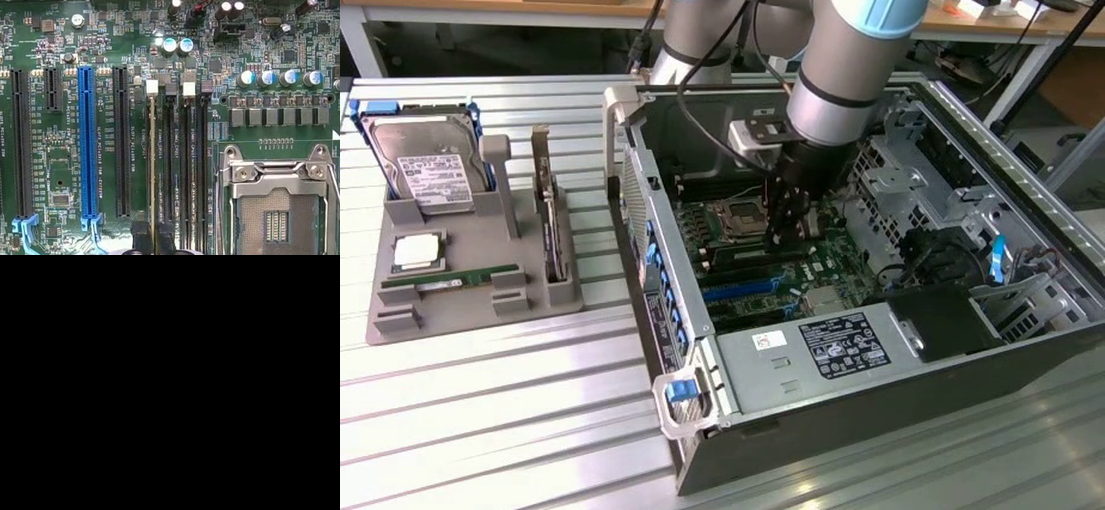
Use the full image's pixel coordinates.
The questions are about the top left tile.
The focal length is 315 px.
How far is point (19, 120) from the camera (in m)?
0.190
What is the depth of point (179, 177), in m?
0.195
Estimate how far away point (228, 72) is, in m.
0.193
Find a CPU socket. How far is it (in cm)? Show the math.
Pixel: (277, 218)
Endpoints: (220, 217), (337, 216)
Size in the image = √((337 - 220)² + (217 - 216)²) = 117 px
Real size ≈ 7.3 cm
Depth = focal length × real size / size in the image = 315 × 7.3 / 117 = 19.7 cm
